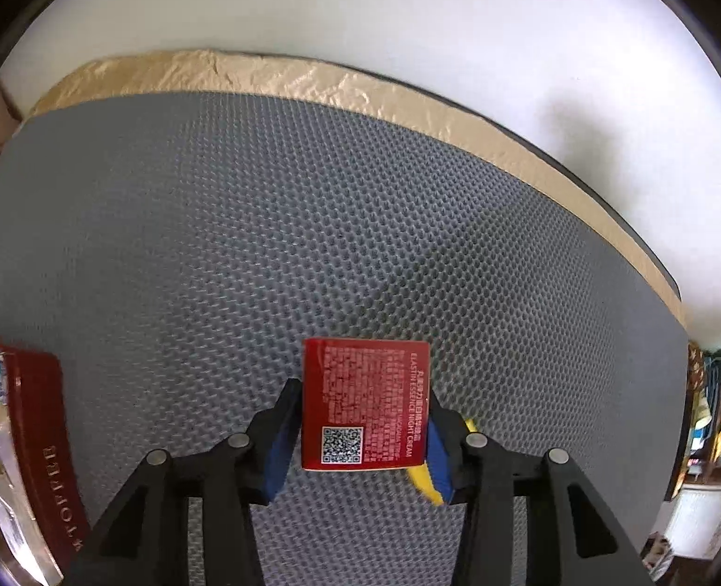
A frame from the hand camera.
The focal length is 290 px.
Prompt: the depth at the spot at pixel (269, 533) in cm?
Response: approximately 9.8 cm

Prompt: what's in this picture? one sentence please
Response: a black gripper is at a small red box with a qr code on it, over a dark grey textured surface with a tan edge, with part of another dark red box at the left.

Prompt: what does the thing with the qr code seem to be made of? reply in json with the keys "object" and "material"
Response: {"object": "small red box", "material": "cardboard"}

